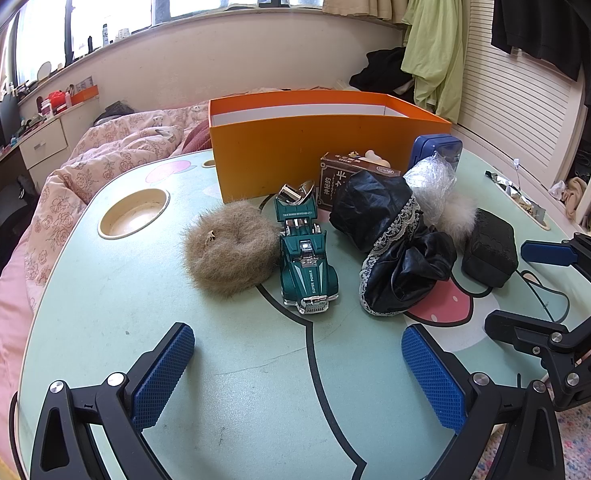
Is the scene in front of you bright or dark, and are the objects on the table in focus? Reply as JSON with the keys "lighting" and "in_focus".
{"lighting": "bright", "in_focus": true}
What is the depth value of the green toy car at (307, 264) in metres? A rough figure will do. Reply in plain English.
About 0.12 metres from the camera.
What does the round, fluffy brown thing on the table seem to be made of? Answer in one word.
Fur
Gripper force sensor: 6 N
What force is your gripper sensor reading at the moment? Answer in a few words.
6 N
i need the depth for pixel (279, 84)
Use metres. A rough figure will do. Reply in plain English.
Looks like 1.16 metres.
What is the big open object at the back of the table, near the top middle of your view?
It is an orange box with a pale interior.
